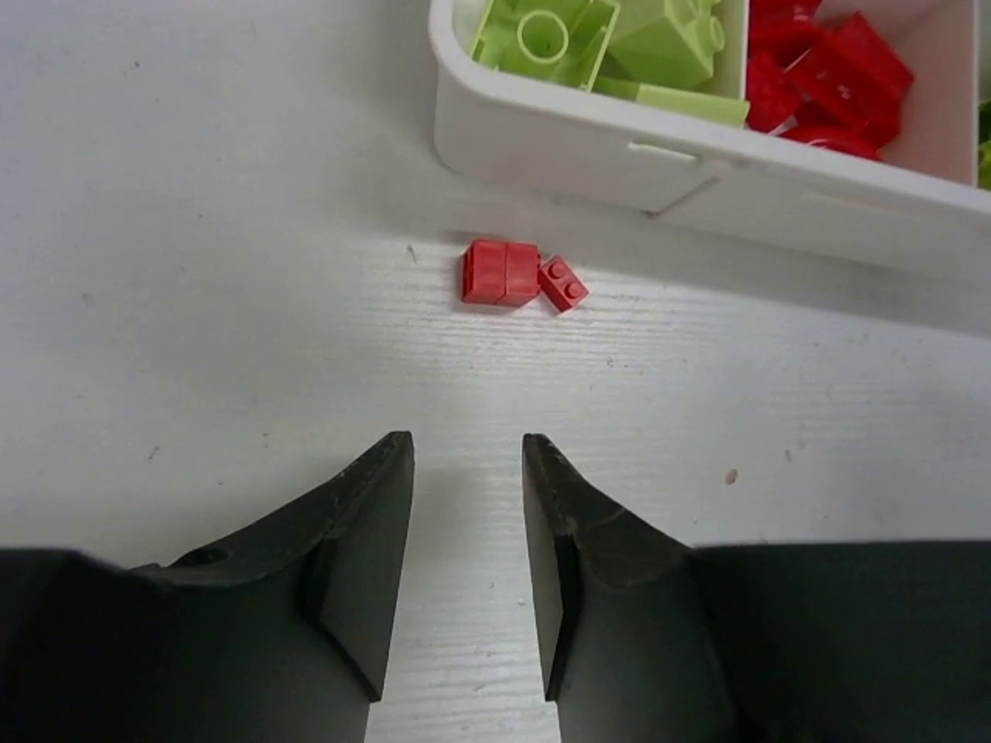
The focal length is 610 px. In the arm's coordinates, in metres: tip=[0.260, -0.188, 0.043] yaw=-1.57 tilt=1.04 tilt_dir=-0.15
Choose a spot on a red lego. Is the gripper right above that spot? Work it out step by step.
Red lego: pixel (562, 287)
Where the gripper would land: (449, 448)
Error right in the image ~ 0.033 m
Error up in the image ~ 0.049 m
Image right, in the arm's axes = (cos(yaw), sin(yaw)) = (cos(-1.57), sin(-1.57)) = (0.001, -1.000)
Image up, in the arm's axes = (-sin(yaw), cos(yaw)) = (1.000, 0.001)
Move = error right * image right + error up * image up = 0.033 * (0.001, -1.000) + 0.049 * (1.000, 0.001) = (0.049, -0.033) m
Goal = tip + move = (0.260, -0.188) + (0.049, -0.033) = (0.309, -0.221) m
Distance to move = sqrt(0.049**2 + (-0.033)**2) = 0.059 m
Lined up (within 0.02 m)? 0.059 >= 0.02, so no
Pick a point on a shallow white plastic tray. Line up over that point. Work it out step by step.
Shallow white plastic tray: pixel (909, 212)
Where the gripper would land: (449, 448)
Error right in the image ~ 0.120 m
Error up in the image ~ 0.065 m
Image right, in the arm's axes = (cos(yaw), sin(yaw)) = (cos(-1.57), sin(-1.57)) = (0.001, -1.000)
Image up, in the arm's axes = (-sin(yaw), cos(yaw)) = (1.000, 0.001)
Move = error right * image right + error up * image up = 0.120 * (0.001, -1.000) + 0.065 * (1.000, 0.001) = (0.065, -0.120) m
Goal = tip + move = (0.260, -0.188) + (0.065, -0.120) = (0.325, -0.308) m
Distance to move = sqrt(0.065**2 + (-0.120)**2) = 0.136 m
Lined up before moving (within 0.02 m)? 0.136 >= 0.02, so no
